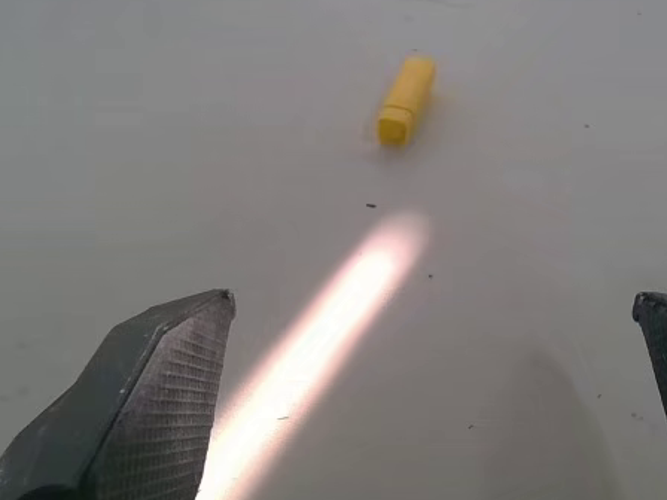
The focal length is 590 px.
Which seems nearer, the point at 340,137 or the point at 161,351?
the point at 161,351

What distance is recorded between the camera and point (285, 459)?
0.12 metres

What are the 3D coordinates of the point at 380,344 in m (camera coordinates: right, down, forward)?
(0.011, 0.021, 0.132)

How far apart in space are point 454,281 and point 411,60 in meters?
0.08

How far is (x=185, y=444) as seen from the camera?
3.13 inches

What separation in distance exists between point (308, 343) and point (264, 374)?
0.01 metres

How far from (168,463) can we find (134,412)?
0.038 feet

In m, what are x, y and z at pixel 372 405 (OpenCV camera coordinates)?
(0.008, 0.032, 0.122)

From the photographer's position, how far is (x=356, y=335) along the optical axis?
0.13 m

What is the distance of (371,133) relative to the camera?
0.603 feet

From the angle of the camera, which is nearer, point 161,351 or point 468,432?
point 161,351

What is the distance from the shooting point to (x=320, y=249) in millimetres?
152

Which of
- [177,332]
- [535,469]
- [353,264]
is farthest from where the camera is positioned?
[353,264]

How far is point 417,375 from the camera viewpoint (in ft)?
0.41

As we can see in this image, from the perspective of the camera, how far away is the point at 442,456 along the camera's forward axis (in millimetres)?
112

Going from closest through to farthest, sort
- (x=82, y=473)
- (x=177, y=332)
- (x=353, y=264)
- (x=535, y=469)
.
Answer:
(x=82, y=473), (x=177, y=332), (x=535, y=469), (x=353, y=264)

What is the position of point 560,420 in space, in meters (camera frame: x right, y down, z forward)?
(0.045, 0.034, 0.113)

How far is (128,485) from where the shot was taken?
0.210 feet

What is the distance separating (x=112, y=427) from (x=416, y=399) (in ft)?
0.24

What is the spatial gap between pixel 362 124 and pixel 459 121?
31 millimetres

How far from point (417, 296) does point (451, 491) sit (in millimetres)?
48

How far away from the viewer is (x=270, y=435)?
119 mm

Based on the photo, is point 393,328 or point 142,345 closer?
point 142,345
